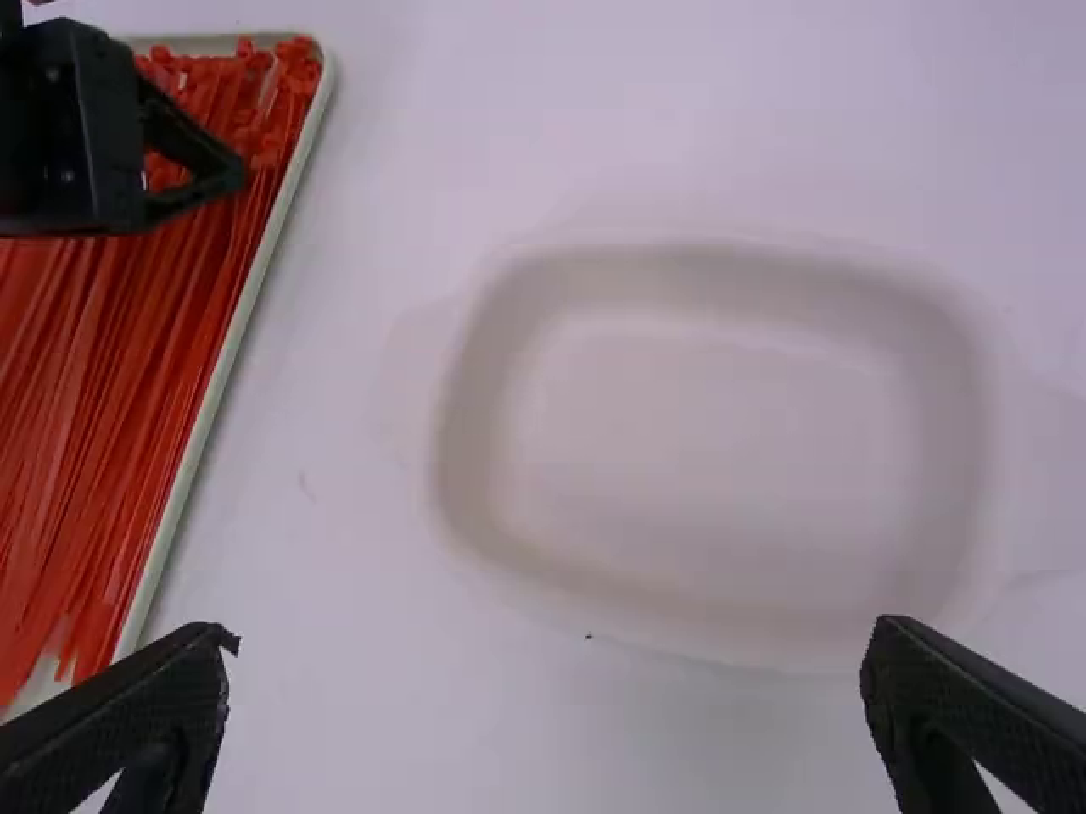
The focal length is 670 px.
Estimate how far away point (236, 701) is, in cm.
27.4
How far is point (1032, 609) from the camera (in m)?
0.220
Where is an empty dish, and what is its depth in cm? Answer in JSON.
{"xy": [713, 441], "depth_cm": 25.9}
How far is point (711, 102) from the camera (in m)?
0.308
